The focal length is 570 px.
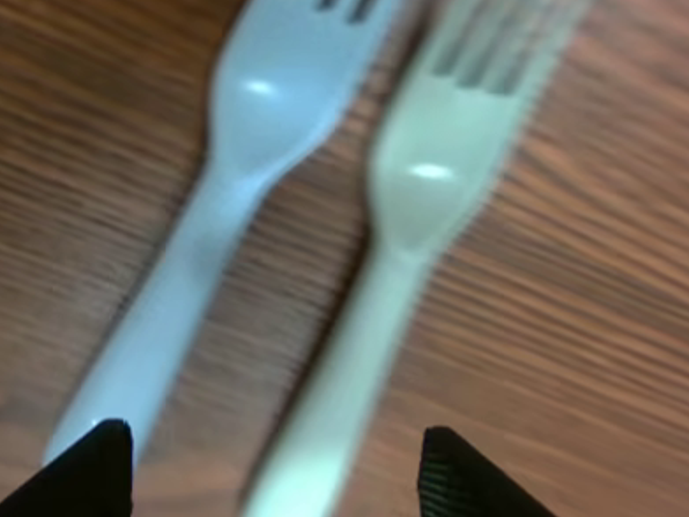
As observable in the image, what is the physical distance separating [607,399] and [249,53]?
0.124 metres

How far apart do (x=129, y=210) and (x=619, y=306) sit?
0.380ft

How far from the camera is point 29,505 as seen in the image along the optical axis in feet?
0.204

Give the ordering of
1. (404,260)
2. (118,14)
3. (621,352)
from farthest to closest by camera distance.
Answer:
(621,352), (404,260), (118,14)

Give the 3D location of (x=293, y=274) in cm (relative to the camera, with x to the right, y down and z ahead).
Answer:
(-1.2, 0.4, 13.2)

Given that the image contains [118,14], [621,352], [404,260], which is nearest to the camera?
[118,14]

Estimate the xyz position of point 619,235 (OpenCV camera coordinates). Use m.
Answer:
(0.061, -0.005, 0.135)

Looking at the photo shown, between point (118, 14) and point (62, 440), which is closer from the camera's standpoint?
point (118, 14)

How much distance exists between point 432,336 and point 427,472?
5.2 centimetres

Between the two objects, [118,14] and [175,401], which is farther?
[175,401]

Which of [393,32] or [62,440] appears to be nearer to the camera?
[393,32]

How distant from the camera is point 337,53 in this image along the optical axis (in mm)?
108

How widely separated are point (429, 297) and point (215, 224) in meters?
0.053

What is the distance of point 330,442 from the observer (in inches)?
5.87

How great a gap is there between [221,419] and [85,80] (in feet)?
0.294

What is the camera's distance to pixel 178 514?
0.163 metres

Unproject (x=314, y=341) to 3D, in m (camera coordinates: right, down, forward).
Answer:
(-0.008, 0.020, 0.141)

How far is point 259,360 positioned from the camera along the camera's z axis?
0.142 meters

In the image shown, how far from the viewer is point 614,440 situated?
16.3 centimetres

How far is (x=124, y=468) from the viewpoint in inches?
3.46

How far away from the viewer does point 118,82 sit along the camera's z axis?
109 millimetres

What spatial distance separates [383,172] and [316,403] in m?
0.060

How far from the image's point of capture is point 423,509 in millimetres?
97
